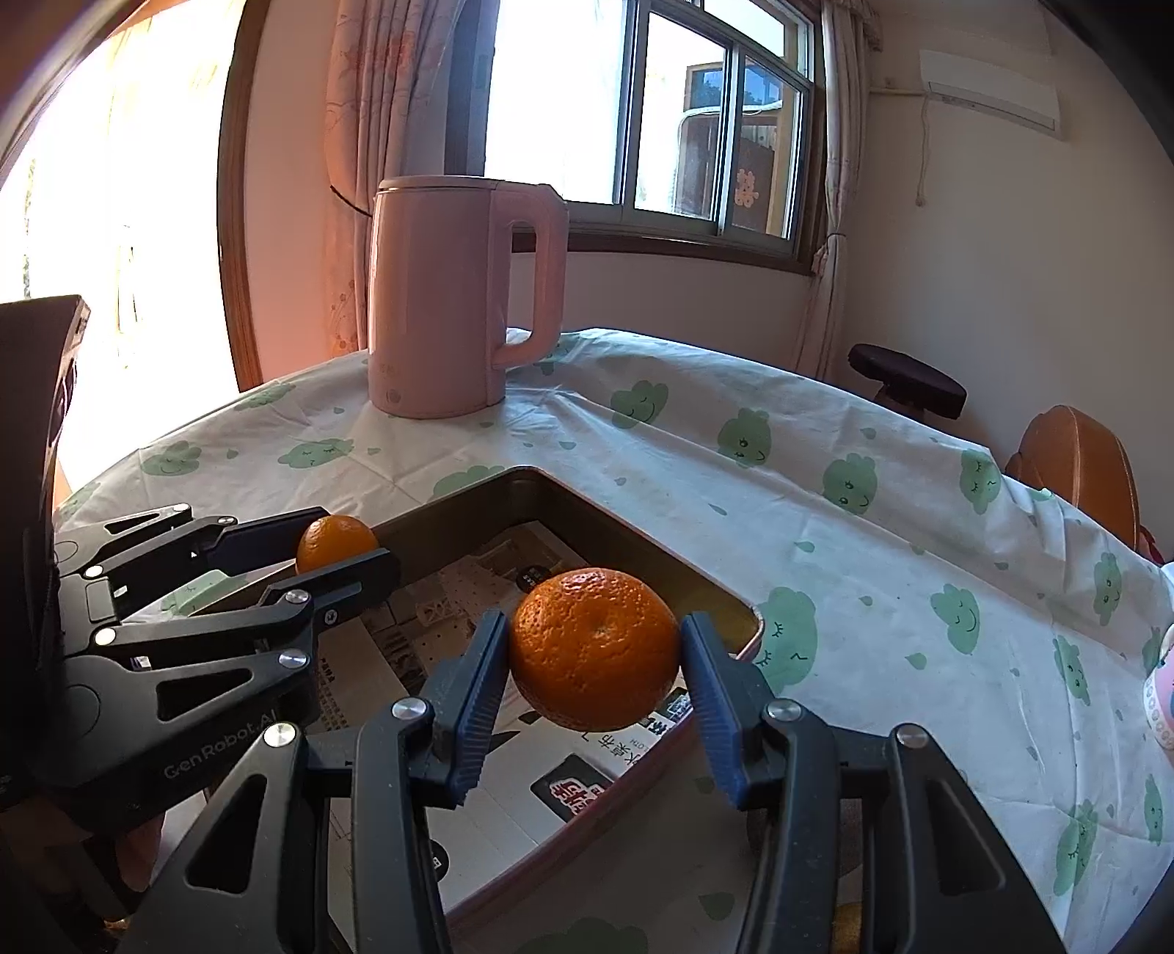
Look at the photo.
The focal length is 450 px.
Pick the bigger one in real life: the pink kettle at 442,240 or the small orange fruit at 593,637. The pink kettle.
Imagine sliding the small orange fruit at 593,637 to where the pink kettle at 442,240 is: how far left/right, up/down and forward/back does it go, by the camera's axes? 120 millimetres to the left, 243 millimetres up, 194 millimetres forward.
